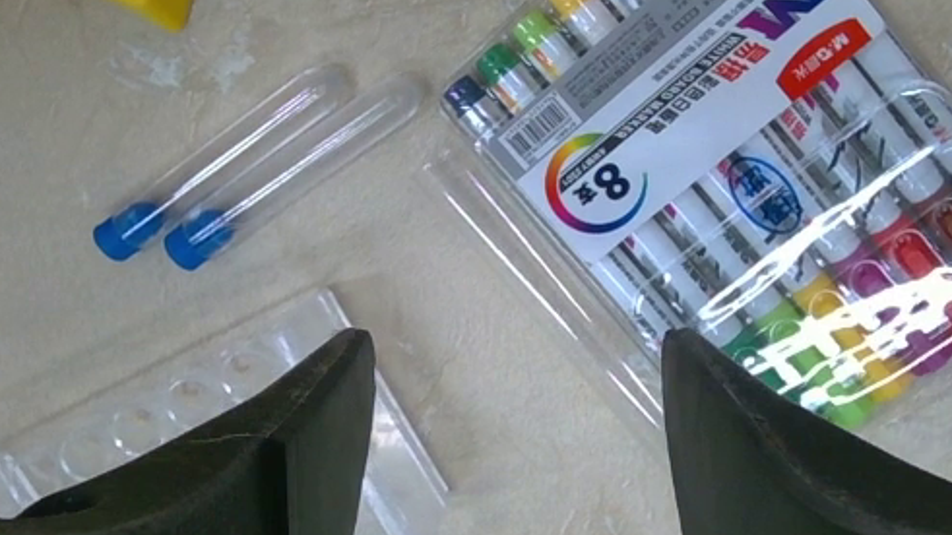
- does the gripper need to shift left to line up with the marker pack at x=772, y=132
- no
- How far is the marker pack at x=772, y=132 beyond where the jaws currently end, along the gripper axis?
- I'd say 0.074 m.
